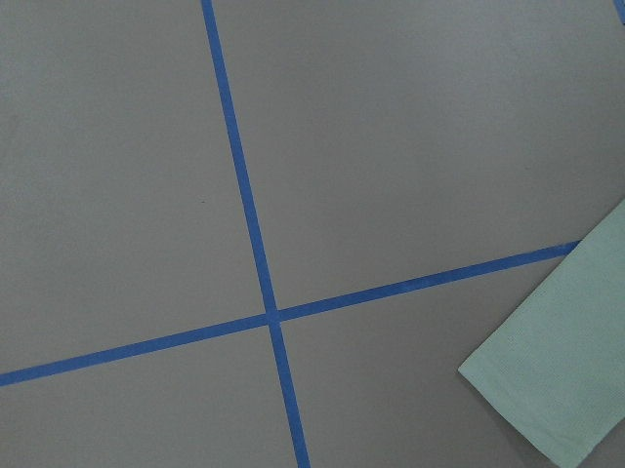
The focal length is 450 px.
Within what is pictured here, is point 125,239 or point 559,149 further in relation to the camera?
point 559,149

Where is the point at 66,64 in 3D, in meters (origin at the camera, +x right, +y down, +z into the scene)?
(-0.229, -0.160, 0.421)

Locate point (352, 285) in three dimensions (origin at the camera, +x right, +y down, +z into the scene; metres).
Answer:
(0.034, 0.042, 0.395)

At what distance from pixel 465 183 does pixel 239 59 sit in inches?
9.40

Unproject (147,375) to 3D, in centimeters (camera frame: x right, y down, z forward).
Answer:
(-13.7, 11.6, 37.8)

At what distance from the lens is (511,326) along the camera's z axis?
1.284 feet

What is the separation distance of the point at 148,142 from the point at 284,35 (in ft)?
0.534

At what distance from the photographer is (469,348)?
39.0 centimetres

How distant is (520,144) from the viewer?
421 mm

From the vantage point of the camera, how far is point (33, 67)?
41.9 centimetres

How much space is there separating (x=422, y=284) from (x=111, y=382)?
0.902ft

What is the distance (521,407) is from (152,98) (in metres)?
0.421

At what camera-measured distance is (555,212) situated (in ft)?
1.350

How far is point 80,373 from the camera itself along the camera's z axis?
14.82 inches

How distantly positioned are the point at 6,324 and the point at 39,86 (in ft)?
0.708

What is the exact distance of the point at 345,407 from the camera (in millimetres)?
379

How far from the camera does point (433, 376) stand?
385mm

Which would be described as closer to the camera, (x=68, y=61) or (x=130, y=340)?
(x=130, y=340)

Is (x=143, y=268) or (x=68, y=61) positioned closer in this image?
(x=143, y=268)

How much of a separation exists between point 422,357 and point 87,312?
287 mm

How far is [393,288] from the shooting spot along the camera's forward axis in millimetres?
396
